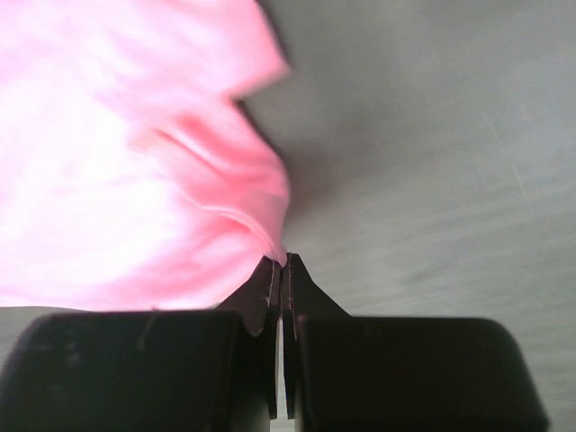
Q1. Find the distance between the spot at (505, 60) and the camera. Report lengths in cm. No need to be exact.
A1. around 16 cm

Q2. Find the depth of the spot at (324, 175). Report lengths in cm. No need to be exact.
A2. around 21 cm

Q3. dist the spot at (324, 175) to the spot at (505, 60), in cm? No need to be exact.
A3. around 10 cm

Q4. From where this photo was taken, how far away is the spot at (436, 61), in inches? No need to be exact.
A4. around 6 in

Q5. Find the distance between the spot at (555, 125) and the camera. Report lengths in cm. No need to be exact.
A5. around 16 cm

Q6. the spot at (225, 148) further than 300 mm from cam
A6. no

